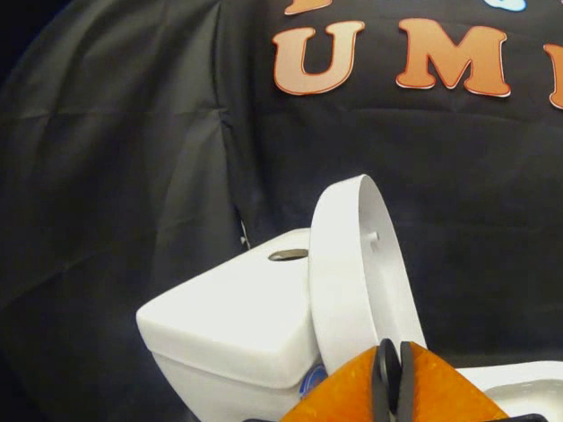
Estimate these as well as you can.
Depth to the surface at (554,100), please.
Around 0.594 m.

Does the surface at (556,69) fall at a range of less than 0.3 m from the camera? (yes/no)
No.

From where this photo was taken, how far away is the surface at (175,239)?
Around 0.943 m.

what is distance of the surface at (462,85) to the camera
Around 0.718 m.

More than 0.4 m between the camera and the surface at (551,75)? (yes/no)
Yes.

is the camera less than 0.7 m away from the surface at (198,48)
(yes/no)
No.

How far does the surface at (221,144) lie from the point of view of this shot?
Around 1.058 m.

